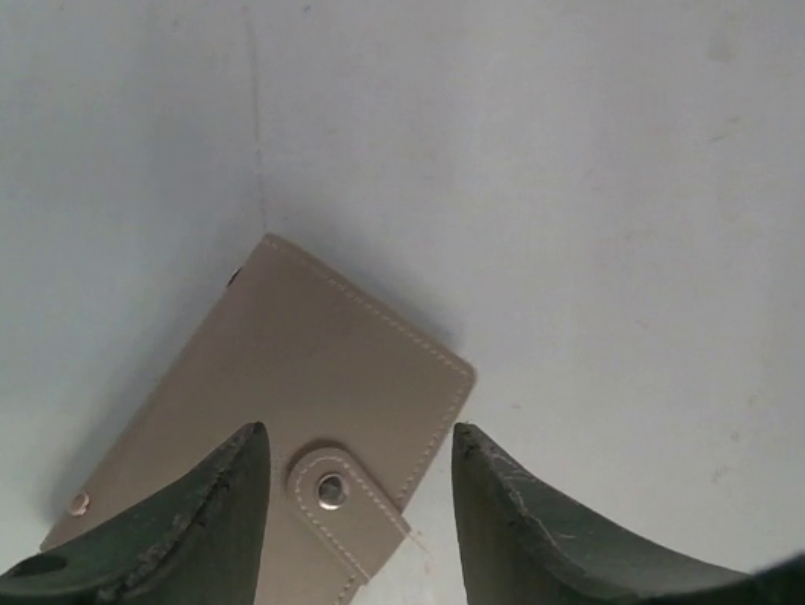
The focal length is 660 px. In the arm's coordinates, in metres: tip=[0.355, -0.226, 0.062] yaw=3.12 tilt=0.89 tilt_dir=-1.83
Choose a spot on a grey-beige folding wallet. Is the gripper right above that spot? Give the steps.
Grey-beige folding wallet: at (325, 376)
Spot straight below the gripper: (324, 423)
Error right in the image ≈ 0.000 m
Error up in the image ≈ 0.013 m
Image right, in the arm's axes = (cos(yaw), sin(yaw)) = (cos(3.12), sin(3.12)) = (-1.000, 0.022)
Image up, in the arm's axes = (-sin(yaw), cos(yaw)) = (-0.022, -1.000)
Move = error right × image right + error up × image up = 0.000 × (-1.000, 0.022) + 0.013 × (-0.022, -1.000) = (0.000, -0.013) m
Goal = tip + move = (0.355, -0.226) + (0.000, -0.013) = (0.355, -0.239) m
Distance to move = √(0.000² + (-0.013)²) = 0.013 m
Lined up (within 0.02 m)? 0.013 < 0.02, so yes
